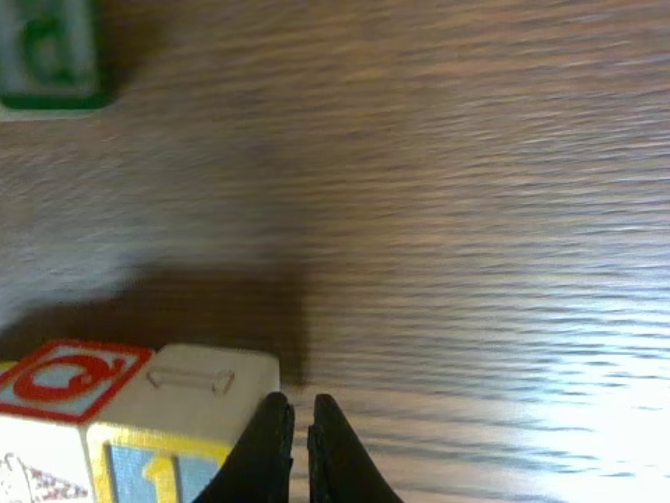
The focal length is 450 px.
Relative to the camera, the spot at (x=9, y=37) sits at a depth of 66 millimeters.
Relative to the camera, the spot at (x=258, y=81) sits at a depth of 89 millimeters.
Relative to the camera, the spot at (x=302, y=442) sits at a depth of 113 millimeters.
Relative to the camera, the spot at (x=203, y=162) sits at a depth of 95 millimeters.
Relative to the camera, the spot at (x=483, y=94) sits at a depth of 85 millimeters.
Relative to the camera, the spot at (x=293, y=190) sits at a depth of 94 millimeters.
